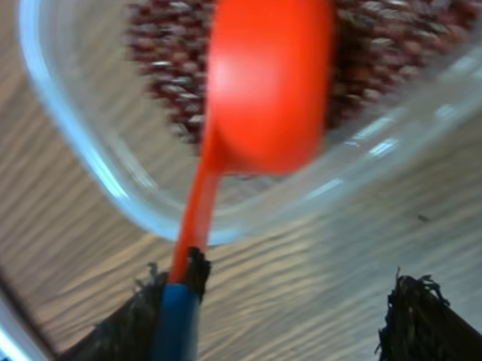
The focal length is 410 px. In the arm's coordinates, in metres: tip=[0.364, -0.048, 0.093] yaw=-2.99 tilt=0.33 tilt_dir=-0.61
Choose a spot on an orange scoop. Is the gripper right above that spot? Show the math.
Orange scoop: at (277, 111)
Where the gripper would land: (348, 180)
Gap right in the image ≈ -0.012 m
Gap up in the image ≈ 0.039 m
Image right, in the arm's axes = (cos(yaw), sin(yaw)) = (cos(-2.99), sin(-2.99)) = (-0.989, -0.151)
Image up, in the arm's axes = (-sin(yaw), cos(yaw)) = (0.151, -0.989)
Move = gap right * image right + gap up * image up = -0.012 * (-0.989, -0.151) + 0.039 * (0.151, -0.989) = (0.018, -0.037) m
Goal = tip + move = (0.364, -0.048) + (0.018, -0.037) = (0.382, -0.085) m
Length of the move = sqrt(0.018^2 + (-0.037)^2) = 0.041 m
Lined up (within 0.02 m)? 0.041 >= 0.02, so no
